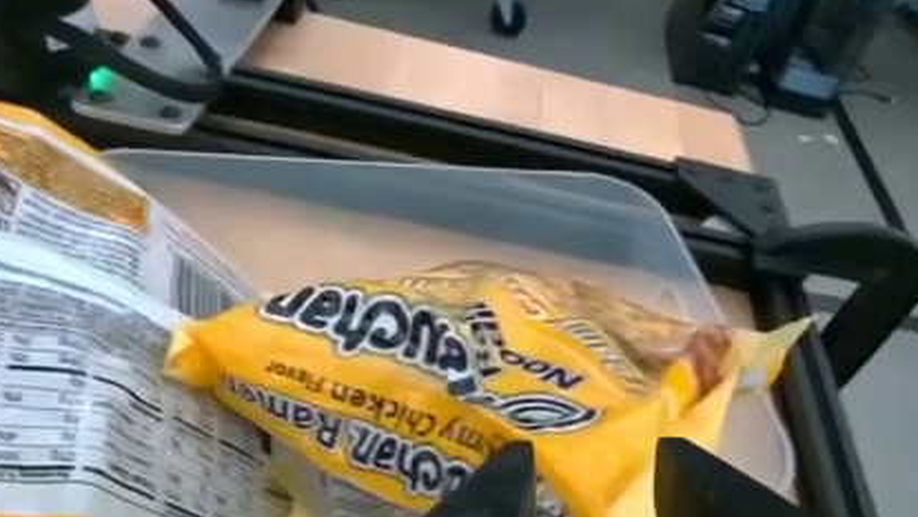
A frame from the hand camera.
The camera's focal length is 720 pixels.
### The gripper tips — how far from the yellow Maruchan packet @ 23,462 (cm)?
10.7 cm, roughly.

